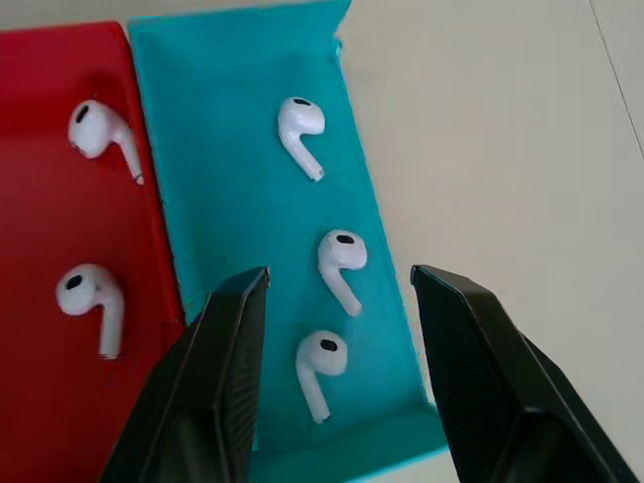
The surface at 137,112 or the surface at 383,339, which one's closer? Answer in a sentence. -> In the depth comparison of the surface at 383,339 and the surface at 137,112, the closer one is the surface at 137,112.
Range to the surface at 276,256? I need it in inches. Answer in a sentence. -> As far as I can tell, the surface at 276,256 is 6.7 in from the camera.
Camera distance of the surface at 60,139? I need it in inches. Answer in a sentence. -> The distance from the camera to the surface at 60,139 is 6.4 in.
